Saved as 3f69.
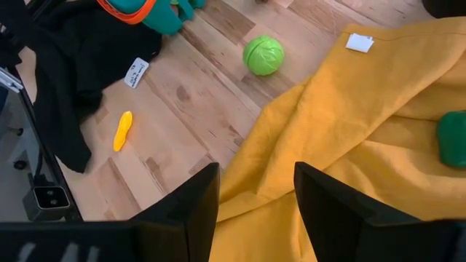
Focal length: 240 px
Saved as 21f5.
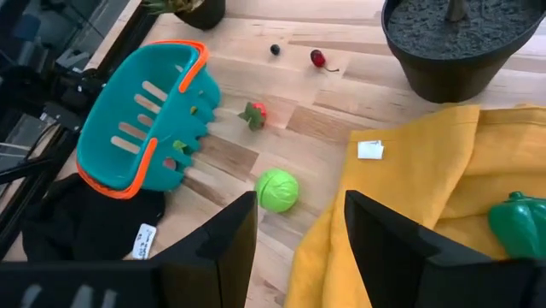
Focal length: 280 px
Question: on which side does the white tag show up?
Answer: right

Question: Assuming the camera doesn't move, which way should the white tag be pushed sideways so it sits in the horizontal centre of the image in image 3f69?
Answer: right

